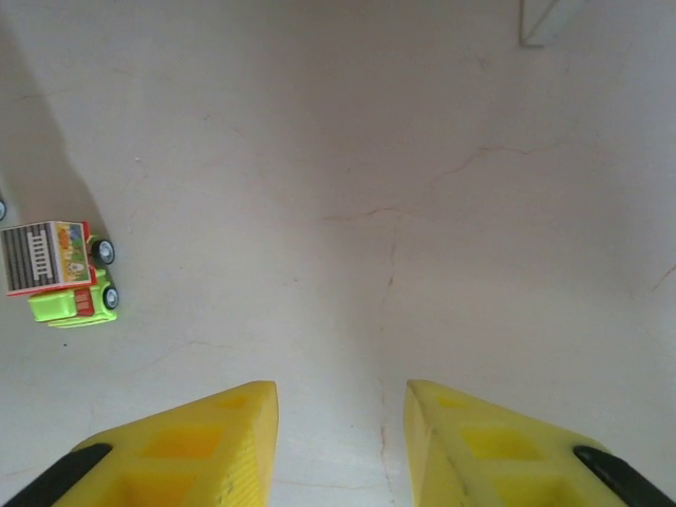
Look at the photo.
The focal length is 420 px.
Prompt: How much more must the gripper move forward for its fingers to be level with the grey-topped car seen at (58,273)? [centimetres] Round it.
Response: about 8 centimetres

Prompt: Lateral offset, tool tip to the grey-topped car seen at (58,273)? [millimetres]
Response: left by 118 millimetres

